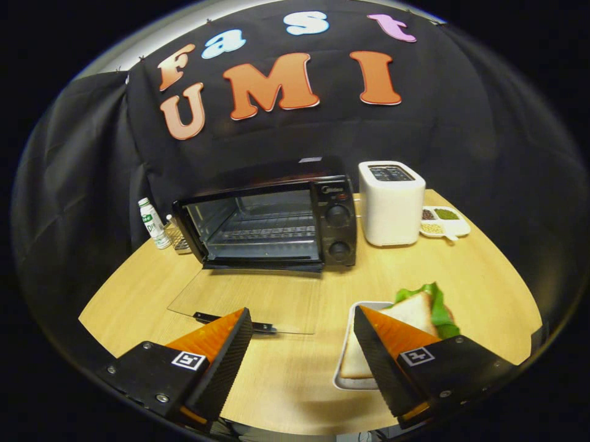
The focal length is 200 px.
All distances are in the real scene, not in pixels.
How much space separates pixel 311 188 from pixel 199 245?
10.15 inches

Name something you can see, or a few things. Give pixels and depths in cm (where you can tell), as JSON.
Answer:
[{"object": "sandwich", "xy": [410, 314]}, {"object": "toaster oven", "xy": [275, 218], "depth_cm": 49.1}, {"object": "wooden table", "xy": [280, 381]}, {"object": "bottle", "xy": [152, 222], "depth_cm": 50.1}, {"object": "small divided dish", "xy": [447, 222], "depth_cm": 37.8}, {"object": "white tray", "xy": [356, 383]}]

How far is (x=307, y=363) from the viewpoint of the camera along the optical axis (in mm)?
201

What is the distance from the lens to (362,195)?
411mm

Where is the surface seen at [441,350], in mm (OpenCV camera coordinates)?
(68, 68, 53)

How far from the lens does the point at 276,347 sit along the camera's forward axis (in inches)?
9.12

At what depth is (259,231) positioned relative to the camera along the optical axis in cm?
44.9

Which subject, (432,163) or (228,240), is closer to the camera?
(228,240)

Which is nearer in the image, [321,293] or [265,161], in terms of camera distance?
[321,293]

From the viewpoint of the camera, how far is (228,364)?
0.074 meters

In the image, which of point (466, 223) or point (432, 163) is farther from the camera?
point (432, 163)

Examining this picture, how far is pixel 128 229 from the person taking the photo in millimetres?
806

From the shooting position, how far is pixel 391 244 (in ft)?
1.210

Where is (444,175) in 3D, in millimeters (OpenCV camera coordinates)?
(575, -210, 606)

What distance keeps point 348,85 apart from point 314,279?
2.277 ft

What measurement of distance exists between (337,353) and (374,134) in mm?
706

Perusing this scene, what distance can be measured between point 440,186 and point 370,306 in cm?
66.4

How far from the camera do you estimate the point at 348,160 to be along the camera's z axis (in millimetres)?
664
